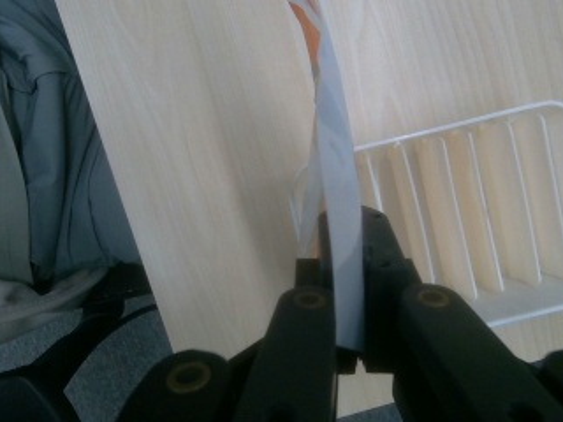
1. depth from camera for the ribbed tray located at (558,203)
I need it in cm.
27.9 cm.
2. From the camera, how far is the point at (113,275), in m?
0.518 m.
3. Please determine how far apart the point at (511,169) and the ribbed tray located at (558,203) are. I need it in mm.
46 mm.
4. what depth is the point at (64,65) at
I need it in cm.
39.2 cm.
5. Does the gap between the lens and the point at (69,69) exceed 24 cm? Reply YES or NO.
YES.
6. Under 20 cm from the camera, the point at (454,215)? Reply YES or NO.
NO.
